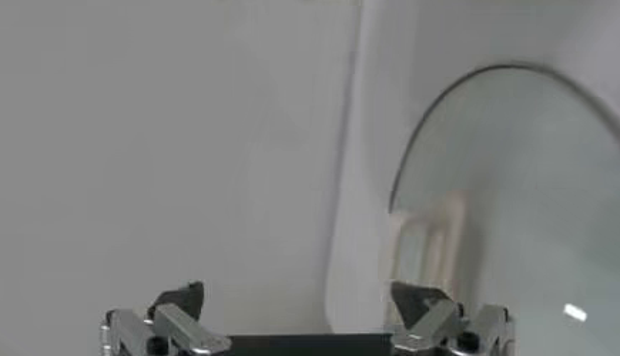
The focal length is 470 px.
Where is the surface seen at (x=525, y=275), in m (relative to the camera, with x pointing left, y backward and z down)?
(-0.130, -0.294, 0.059)

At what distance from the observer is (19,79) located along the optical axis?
536mm

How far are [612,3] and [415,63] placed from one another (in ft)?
0.70

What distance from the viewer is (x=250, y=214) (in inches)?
25.20

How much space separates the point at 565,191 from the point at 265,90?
408 millimetres

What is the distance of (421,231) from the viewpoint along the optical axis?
0.41 metres

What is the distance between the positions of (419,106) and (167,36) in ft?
1.05

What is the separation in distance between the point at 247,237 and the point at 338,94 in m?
0.23

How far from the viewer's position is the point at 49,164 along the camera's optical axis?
56.6 centimetres

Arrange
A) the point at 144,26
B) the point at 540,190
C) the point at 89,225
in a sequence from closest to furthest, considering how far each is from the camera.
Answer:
the point at 540,190 → the point at 144,26 → the point at 89,225

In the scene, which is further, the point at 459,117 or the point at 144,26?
the point at 144,26

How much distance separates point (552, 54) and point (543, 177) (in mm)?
72

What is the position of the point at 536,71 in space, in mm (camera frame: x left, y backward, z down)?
(-138, -296, -65)

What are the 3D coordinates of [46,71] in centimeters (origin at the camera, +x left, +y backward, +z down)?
(31.8, -54.0, -12.8)

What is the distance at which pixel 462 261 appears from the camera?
0.36m

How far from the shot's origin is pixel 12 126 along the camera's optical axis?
0.55m

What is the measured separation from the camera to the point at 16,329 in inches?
24.05

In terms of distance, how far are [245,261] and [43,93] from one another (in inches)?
13.38

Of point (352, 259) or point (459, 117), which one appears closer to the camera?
point (459, 117)

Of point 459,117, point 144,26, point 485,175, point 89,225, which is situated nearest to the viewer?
point 485,175

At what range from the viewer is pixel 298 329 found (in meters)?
0.70

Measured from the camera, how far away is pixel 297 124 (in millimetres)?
625
